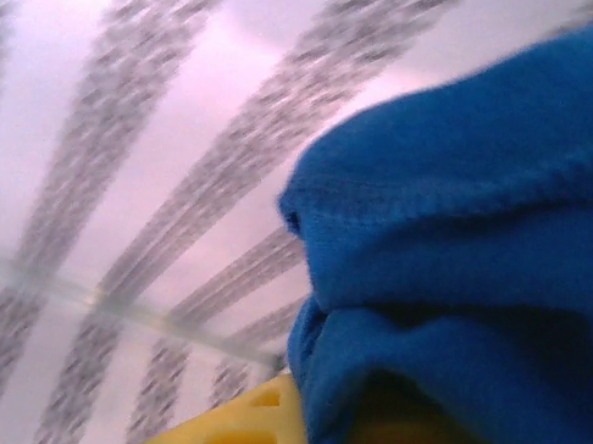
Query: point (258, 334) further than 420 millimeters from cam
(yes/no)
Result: Yes.
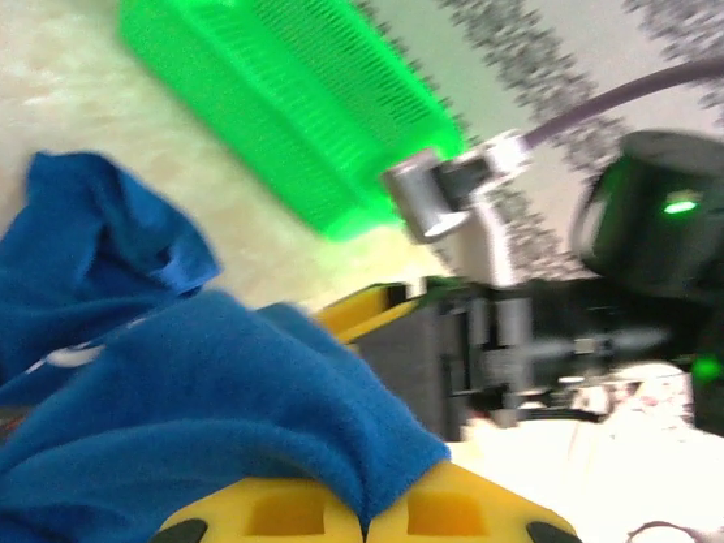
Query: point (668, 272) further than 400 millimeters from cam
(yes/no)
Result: No.
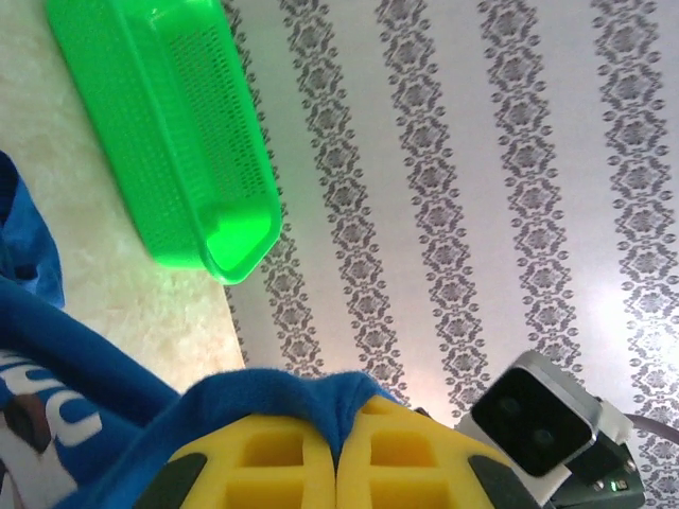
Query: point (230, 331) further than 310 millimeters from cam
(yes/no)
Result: Yes.
